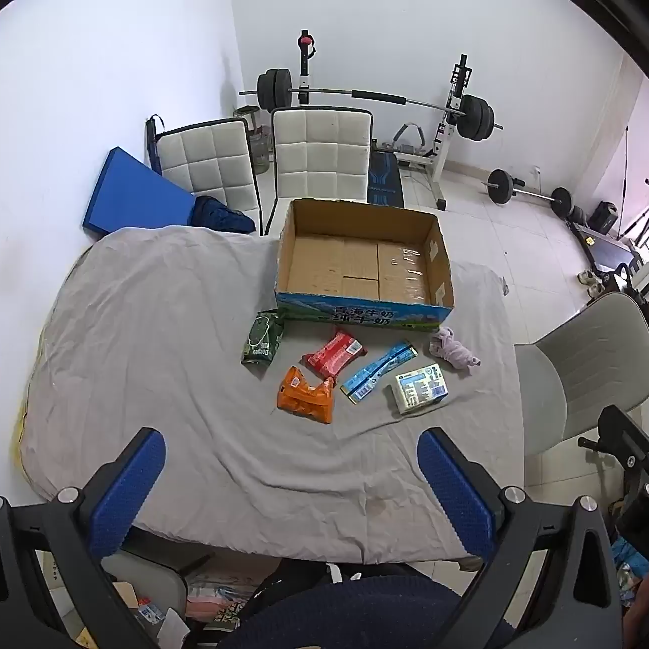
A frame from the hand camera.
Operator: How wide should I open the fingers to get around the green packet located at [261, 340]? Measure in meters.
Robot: 0.058
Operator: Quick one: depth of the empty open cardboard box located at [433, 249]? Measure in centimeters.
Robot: 61.9
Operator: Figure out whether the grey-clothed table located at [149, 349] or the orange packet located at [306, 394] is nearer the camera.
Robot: orange packet
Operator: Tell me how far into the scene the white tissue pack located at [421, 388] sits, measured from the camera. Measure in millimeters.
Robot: 505
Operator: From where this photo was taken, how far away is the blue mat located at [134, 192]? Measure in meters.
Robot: 0.843
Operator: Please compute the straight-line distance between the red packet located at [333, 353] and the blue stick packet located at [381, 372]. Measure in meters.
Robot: 0.100
